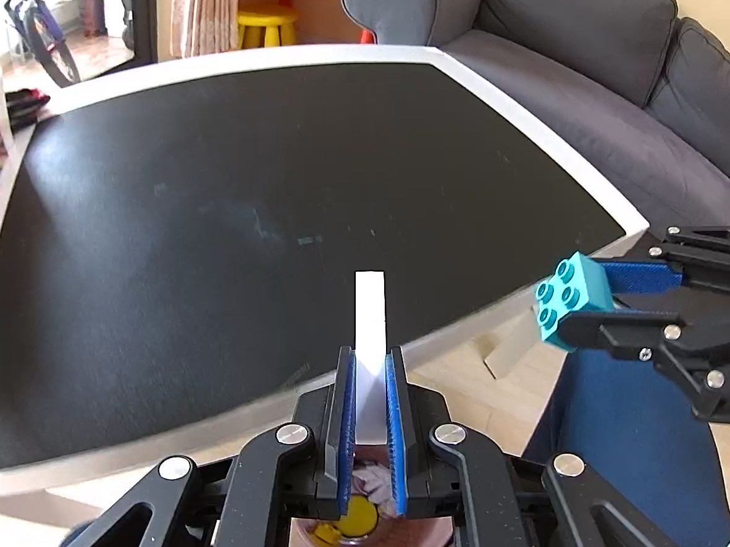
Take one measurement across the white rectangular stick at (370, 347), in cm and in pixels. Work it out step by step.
True size ≈ 5.6 cm
Edges: (370, 271), (370, 444)
Apparent size = 444 - 271 = 173 px
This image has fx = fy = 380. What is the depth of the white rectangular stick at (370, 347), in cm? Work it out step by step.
Distance from the camera = focal length × true size / apparent size = 380 × 5.6 / 173 = 12.3 cm
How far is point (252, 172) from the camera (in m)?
0.324
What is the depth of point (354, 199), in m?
0.323
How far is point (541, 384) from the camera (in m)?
0.753
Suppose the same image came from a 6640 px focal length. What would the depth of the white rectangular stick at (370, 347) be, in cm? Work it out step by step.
Distance from the camera = focal length × true size / apparent size = 6640 × 5.6 / 173 = 214.9 cm
